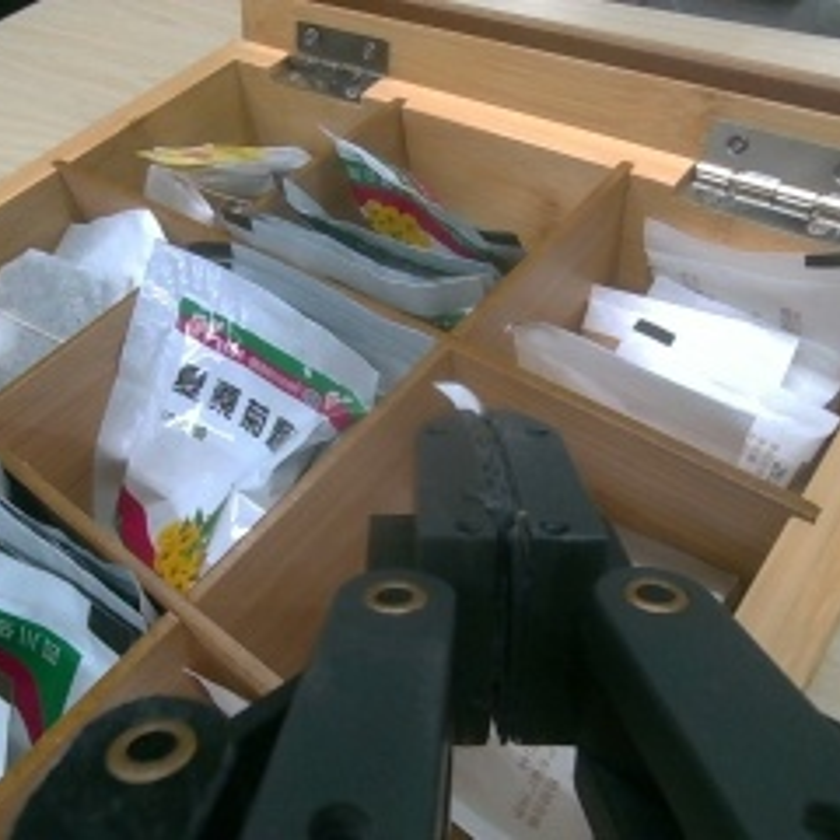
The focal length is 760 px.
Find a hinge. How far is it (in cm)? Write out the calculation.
Pixel: (799, 183)
Endpoints: (774, 226), (797, 141)
Size in the image = √((797 - 774)² + (226 - 141)²) = 88 px
Actual size ≈ 2.0 cm
Depth = focal length · actual size / size in the image = 760 · 2.0 / 88 = 17.3 cm
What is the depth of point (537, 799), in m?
0.123
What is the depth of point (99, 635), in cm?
12.1
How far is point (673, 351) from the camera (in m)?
0.175
